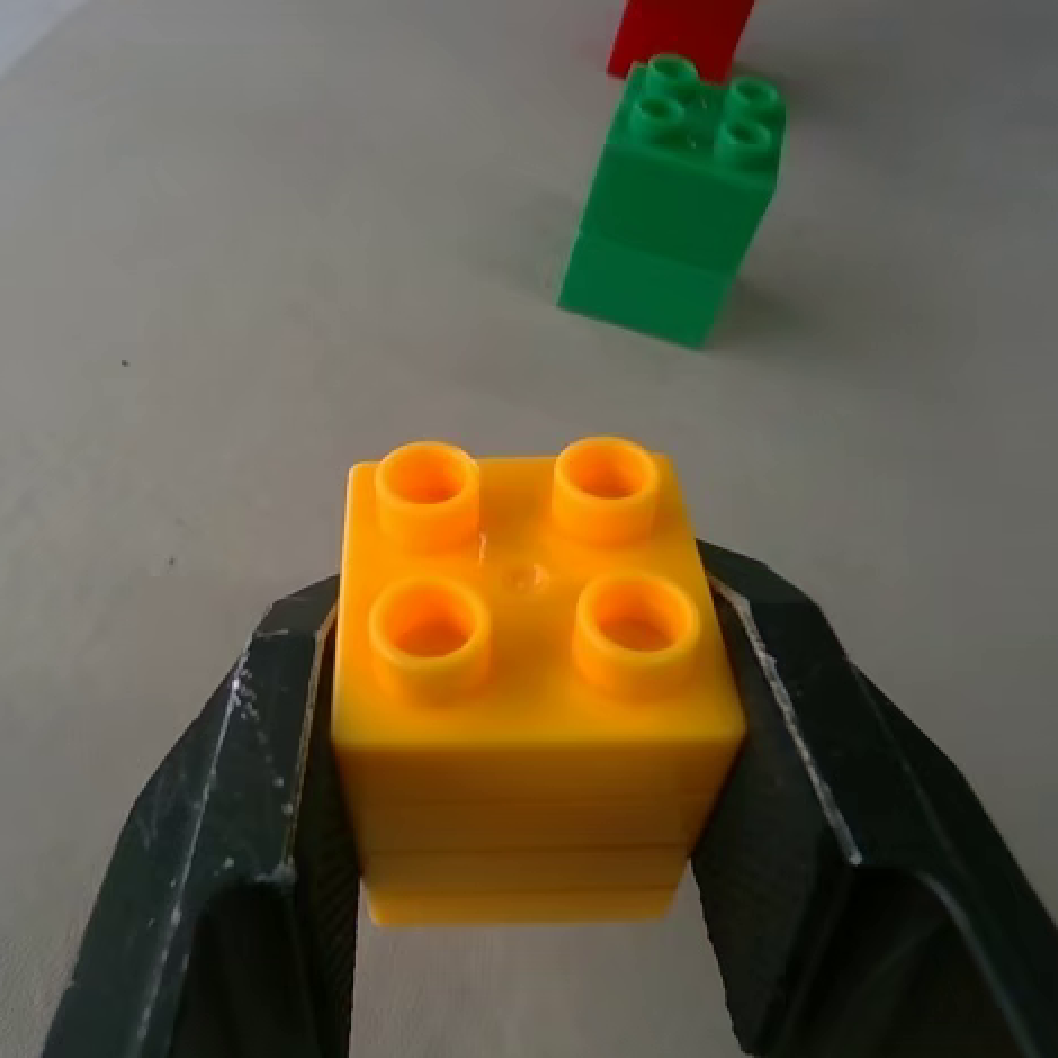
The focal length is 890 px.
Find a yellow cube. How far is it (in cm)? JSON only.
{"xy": [527, 674], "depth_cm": 7.0}
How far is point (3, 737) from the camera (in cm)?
10.9
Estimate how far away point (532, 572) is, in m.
0.077
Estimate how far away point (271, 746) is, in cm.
6.5
